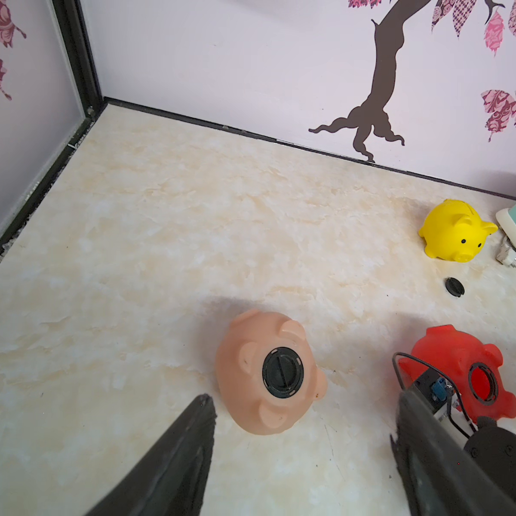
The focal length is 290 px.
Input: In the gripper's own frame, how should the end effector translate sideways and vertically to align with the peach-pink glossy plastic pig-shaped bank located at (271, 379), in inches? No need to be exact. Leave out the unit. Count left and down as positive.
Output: (1, 6)
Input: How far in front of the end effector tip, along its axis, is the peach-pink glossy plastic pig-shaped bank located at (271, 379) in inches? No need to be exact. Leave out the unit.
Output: 5
